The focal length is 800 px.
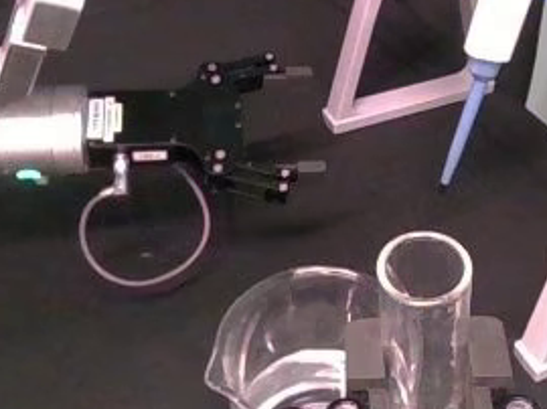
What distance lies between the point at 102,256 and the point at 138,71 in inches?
9.66

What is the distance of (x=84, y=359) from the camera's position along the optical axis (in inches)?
20.79

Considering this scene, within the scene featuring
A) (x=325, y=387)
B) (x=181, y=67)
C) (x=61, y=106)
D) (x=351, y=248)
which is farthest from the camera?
(x=181, y=67)

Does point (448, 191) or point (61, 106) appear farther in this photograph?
point (448, 191)

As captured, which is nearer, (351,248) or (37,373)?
(37,373)

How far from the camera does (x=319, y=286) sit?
1.362 ft

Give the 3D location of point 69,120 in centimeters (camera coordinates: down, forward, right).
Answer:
(-5.2, 49.7, -12.2)

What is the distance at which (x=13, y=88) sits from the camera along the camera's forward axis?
454 millimetres

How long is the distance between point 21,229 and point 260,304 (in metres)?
0.273

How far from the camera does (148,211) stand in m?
0.618

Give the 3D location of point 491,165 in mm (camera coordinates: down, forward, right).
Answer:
(-32, 645, 179)

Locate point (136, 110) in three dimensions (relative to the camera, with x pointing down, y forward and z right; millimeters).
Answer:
(-61, 519, -86)

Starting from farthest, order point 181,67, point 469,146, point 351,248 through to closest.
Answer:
point 181,67 > point 469,146 > point 351,248

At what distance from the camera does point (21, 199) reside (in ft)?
2.098

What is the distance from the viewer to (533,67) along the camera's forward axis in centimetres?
110.7

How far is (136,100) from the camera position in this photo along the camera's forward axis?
52.3 cm

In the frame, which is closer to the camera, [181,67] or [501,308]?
[501,308]

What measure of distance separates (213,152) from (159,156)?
36 millimetres

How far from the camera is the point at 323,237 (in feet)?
1.952

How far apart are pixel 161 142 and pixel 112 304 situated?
122mm

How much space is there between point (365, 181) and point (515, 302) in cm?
16.0

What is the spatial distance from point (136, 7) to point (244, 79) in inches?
14.43

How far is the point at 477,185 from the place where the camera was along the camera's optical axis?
63.0 cm
